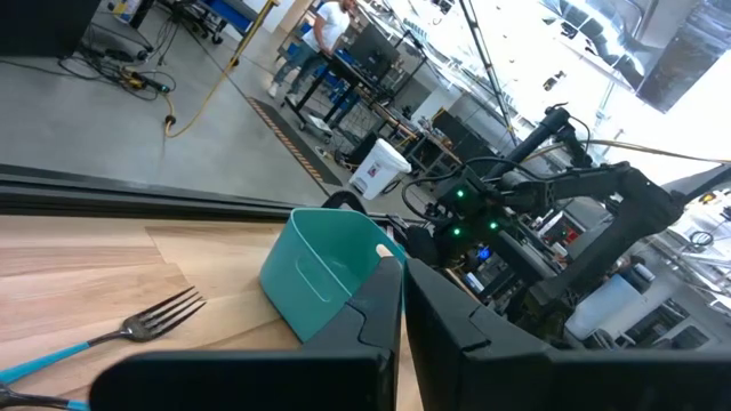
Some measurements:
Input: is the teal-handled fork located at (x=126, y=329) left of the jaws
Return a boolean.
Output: True
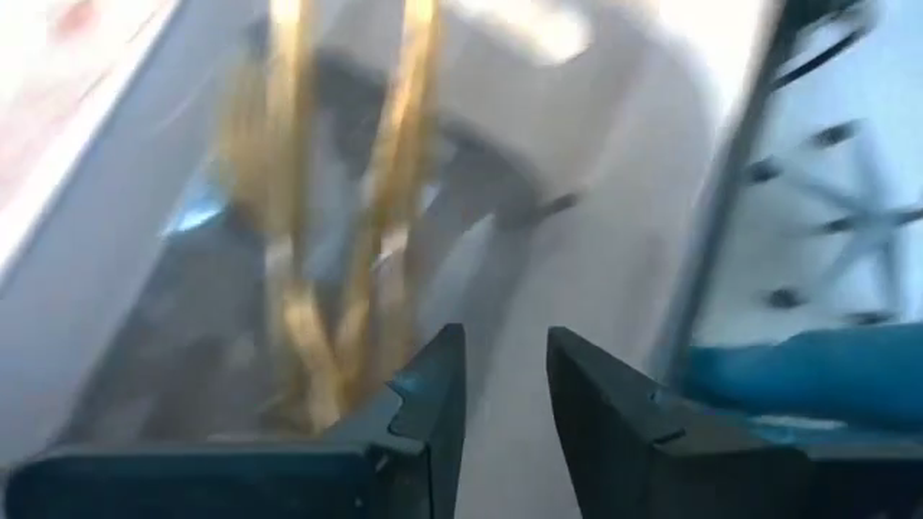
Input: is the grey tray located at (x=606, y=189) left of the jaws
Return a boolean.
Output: False
